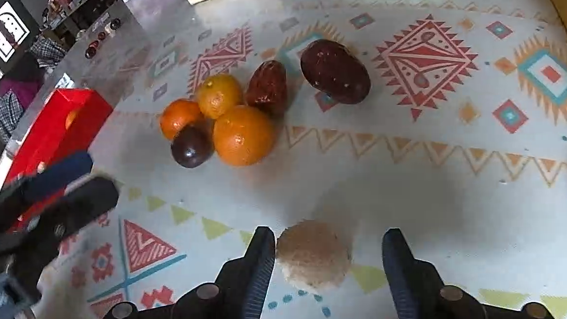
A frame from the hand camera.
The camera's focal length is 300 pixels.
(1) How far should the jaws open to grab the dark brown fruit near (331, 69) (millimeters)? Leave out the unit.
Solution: 28
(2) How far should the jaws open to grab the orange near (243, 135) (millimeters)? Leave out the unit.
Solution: 35
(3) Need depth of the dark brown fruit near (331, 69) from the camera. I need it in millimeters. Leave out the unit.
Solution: 163
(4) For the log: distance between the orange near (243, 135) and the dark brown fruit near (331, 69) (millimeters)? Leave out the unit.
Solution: 61
